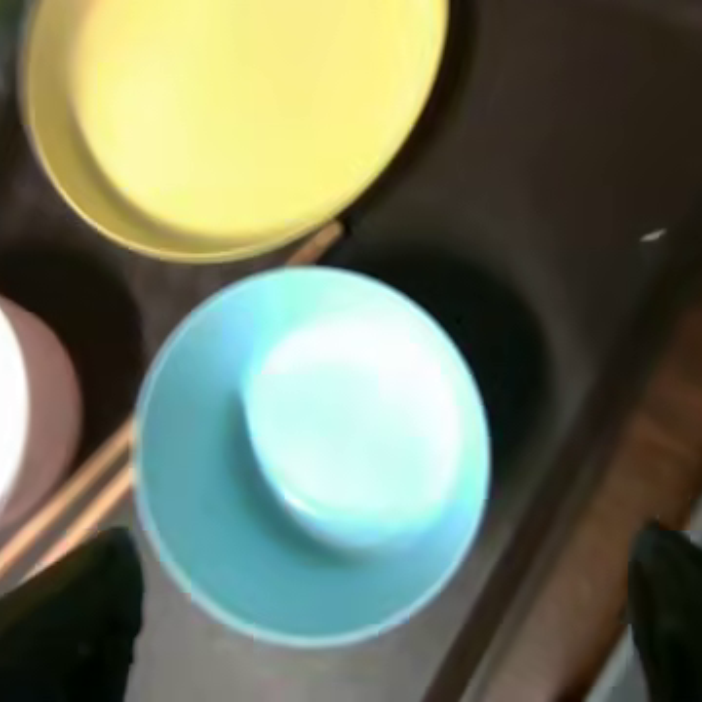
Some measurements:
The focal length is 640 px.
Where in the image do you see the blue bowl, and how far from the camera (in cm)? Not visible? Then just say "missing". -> (311,449), 24.9cm
